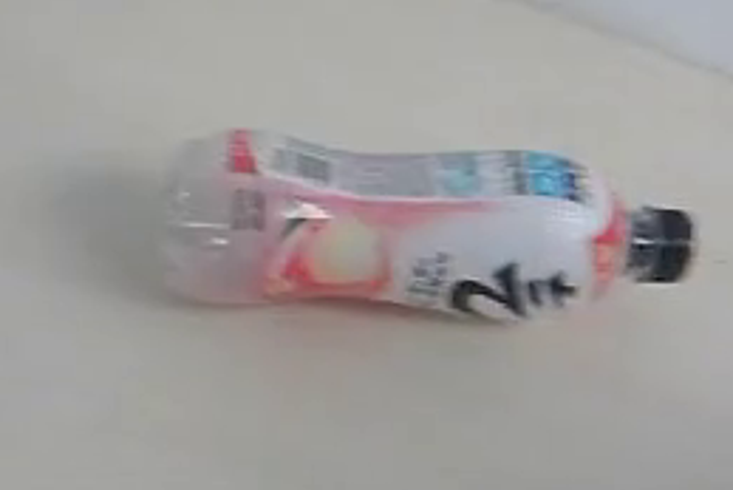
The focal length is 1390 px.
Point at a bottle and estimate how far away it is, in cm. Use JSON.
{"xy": [471, 236], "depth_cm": 52.1}
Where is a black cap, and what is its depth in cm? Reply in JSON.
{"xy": [666, 253], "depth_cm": 55.6}
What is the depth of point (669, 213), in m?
0.56
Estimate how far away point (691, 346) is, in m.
0.58
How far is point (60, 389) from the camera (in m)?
0.51
